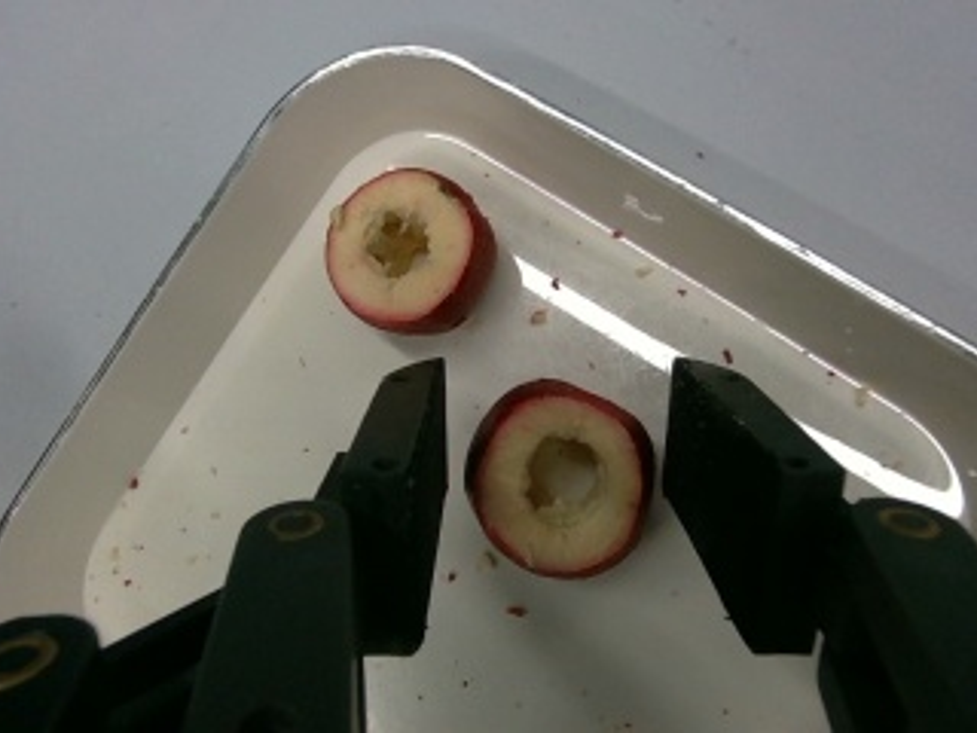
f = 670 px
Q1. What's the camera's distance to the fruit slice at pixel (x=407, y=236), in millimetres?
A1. About 117mm.

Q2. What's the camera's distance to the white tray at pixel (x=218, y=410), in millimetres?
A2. About 140mm.

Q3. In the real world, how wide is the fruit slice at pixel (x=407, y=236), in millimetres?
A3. About 29mm.

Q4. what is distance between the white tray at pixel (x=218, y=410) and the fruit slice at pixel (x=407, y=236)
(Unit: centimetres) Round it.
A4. About 6cm.

